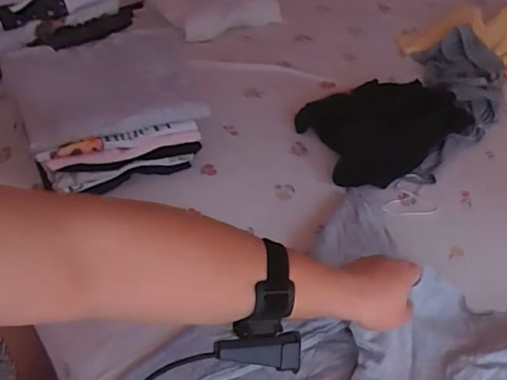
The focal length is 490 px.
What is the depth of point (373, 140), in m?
0.75
